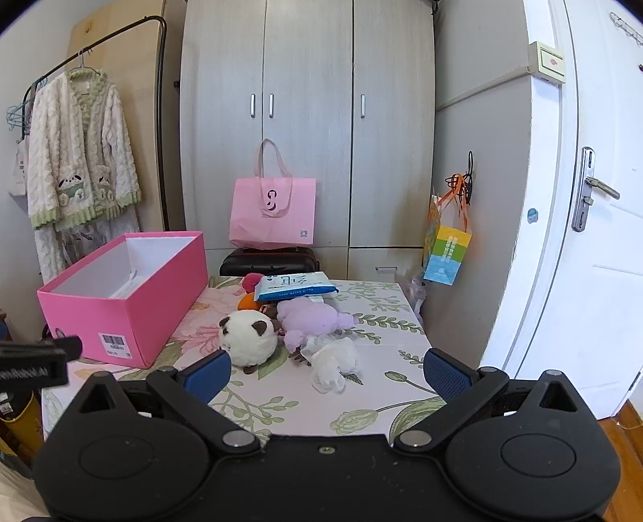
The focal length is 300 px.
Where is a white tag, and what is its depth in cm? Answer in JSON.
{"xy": [115, 345], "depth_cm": 32.4}
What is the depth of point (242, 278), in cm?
61.3
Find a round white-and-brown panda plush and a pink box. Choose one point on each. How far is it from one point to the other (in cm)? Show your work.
Round white-and-brown panda plush: at (246, 334), depth ≈ 34.4 cm
Pink box: at (148, 294), depth ≈ 34.7 cm
Difference in the image plane ≈ 14.8 cm
Depth difference = 34.7 - 34.4 = 0.3 cm
Straight-line distance = √(difference in the image plane² + depth difference²) = √(14.8² + 0.3²) = 14.8 cm
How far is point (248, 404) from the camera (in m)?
0.315
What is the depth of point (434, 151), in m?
1.152
